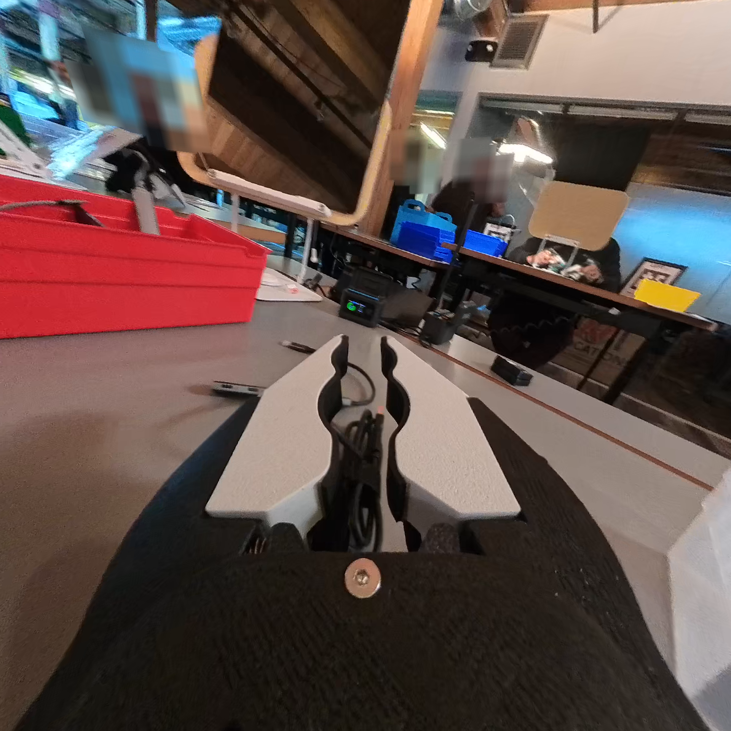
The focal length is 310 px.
From this vantage point, how far off is the spot at (x=484, y=56)? Use meters. Return JSON. Answer: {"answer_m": 3.204}
What is the distance between the spot at (x=283, y=461) and the spot at (x=460, y=68), measured point to point? Use meters. Return JSON. Answer: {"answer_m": 4.844}
How far does the camera sit from the spot at (x=283, y=461)? Use meters. Return JSON. Answer: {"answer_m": 0.075}
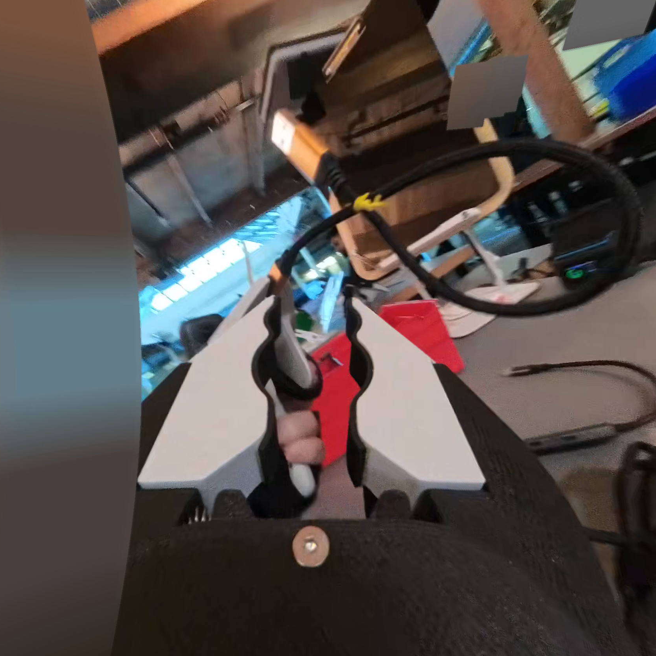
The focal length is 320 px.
From this vantage point, how far off is the spot at (x=591, y=435)? Use meters. Return JSON. Answer: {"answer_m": 0.222}
What is the distance between the spot at (x=209, y=396) and the spot at (x=168, y=153), measured point to point? Use meters. Return JSON. Answer: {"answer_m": 4.075}
How far does the camera sit from the spot at (x=408, y=278)? Use meters. Return JSON. Answer: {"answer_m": 1.041}
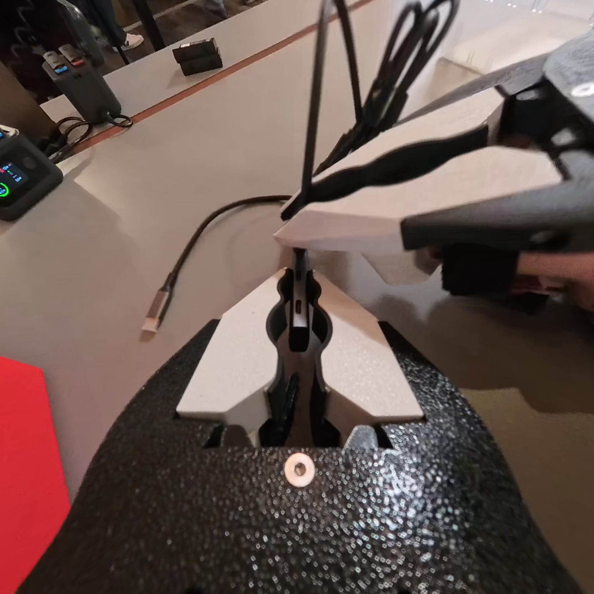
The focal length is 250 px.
From this vantage point, how far off is the spot at (x=398, y=40)? Use meters. Return JSON. Answer: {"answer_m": 0.318}
What is the distance between the spot at (x=141, y=92) and the spot at (x=97, y=36), measured point to point? Use meters. Return JSON. Answer: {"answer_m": 3.602}
How far does the camera sit from the spot at (x=97, y=36)? Use meters. Return JSON. Answer: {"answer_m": 2.476}
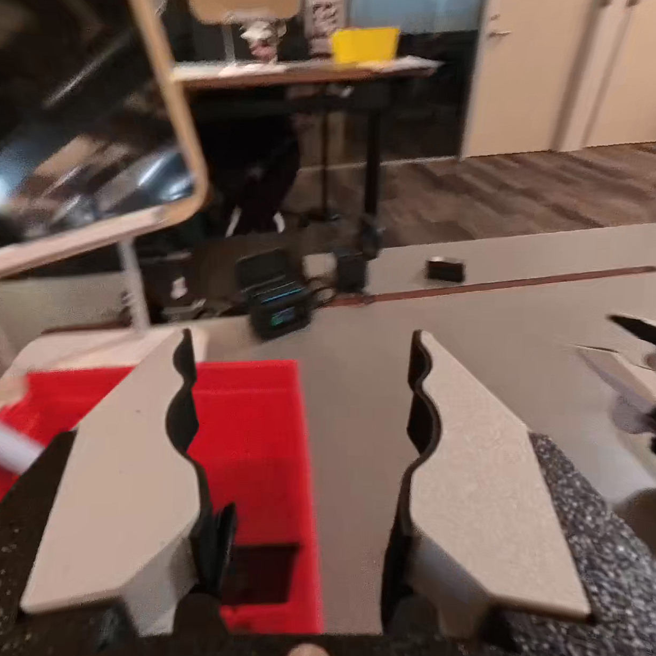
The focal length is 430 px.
From this vantage point, how far off is the spot at (x=435, y=156)? Use meters. Return JSON. Answer: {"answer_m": 4.234}
What is the distance between the spot at (x=238, y=571) and the spot at (x=370, y=103), measured point to point? Use meters. Return JSON. Answer: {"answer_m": 1.777}
How far does the camera sit from the spot at (x=52, y=205)? Use meters. Return JSON. Answer: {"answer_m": 0.374}
